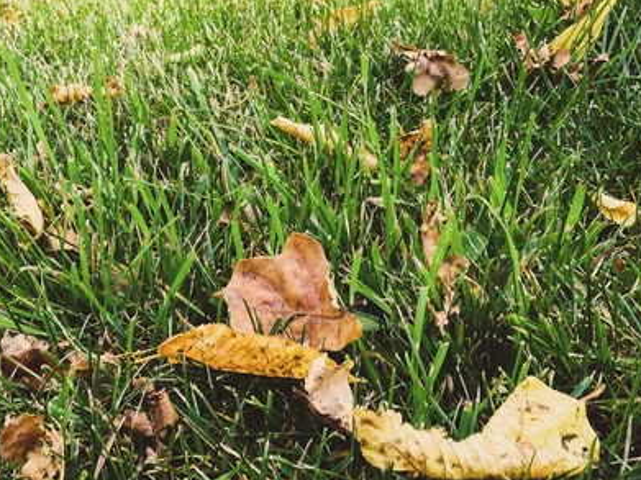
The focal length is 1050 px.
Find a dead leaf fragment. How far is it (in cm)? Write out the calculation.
Pixel: (492, 449)
Opposite edges: (361, 449), (594, 433)
Size in the image = √((594 - 361)² + (449 - 433)²) = 234 px
Real size ≈ 7.2 cm
Distance from the camera = focal length × real size / size in the image = 1050 × 7.2 / 234 = 32.3 cm
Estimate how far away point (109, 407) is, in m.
0.363
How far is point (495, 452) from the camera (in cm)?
32.1
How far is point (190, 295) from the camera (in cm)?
39.9
